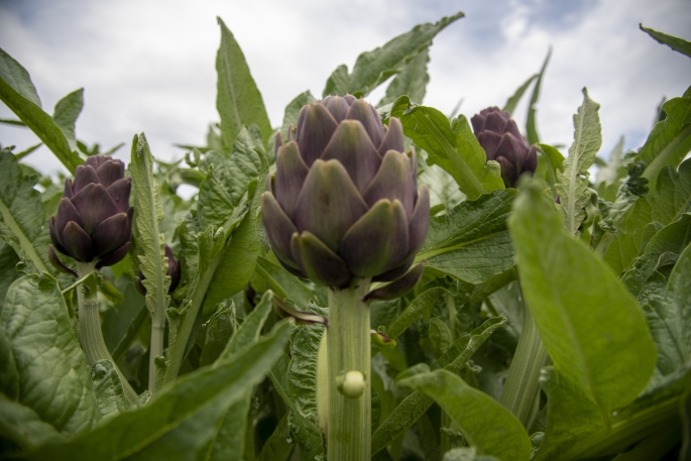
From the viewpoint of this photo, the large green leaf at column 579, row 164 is 21.2 inches away.
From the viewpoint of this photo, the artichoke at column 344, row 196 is 14.2 inches away.
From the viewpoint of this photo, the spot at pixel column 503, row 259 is 18.8 inches away.
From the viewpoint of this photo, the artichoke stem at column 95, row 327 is 21.0 inches away.
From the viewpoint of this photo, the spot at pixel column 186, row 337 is 21.0 inches away.
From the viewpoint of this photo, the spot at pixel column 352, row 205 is 14.3 inches away.
